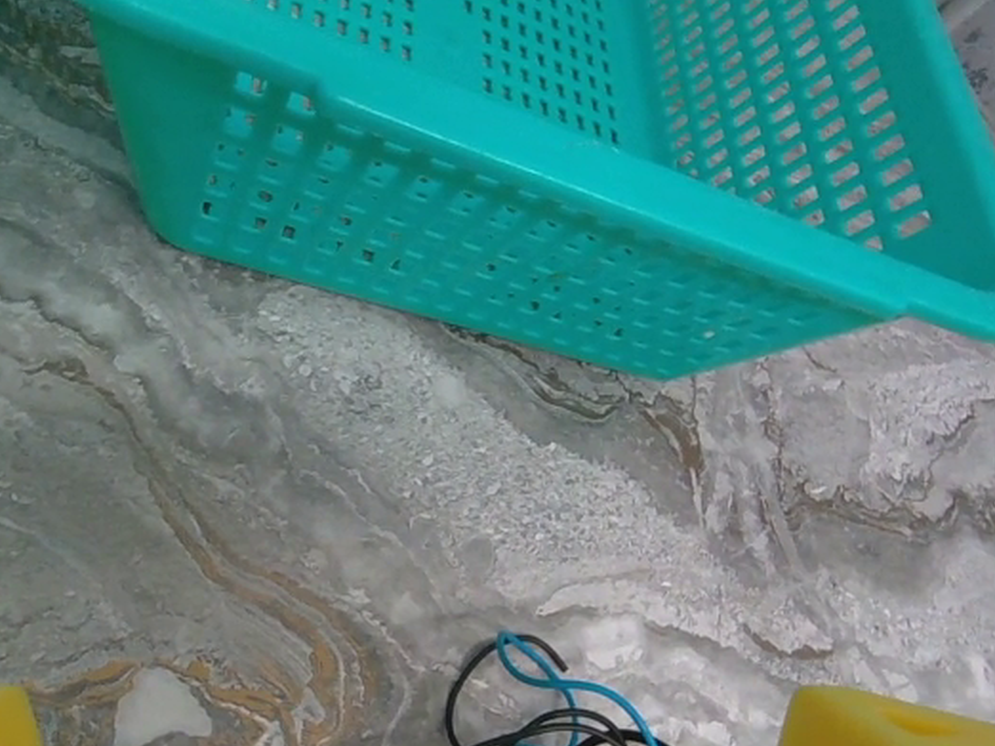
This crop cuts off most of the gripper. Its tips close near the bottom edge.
Query: pointing line of jaws within 40 millimeters of the teal basket located at x=639, y=180
Result: No
Query: how much further forward from the jaw tips to the teal basket located at x=639, y=180
Answer in mm.
Result: 86 millimeters
